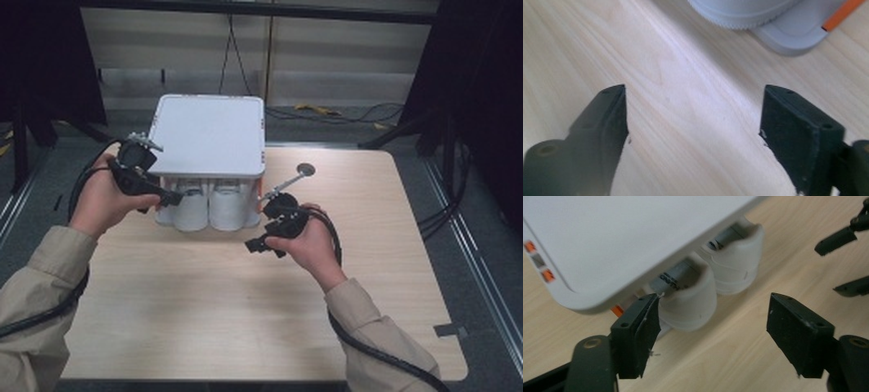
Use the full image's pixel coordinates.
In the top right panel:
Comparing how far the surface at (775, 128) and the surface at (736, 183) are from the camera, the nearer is the surface at (775, 128).
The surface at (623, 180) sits 18 cm from the camera.
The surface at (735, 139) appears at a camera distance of 18 cm.
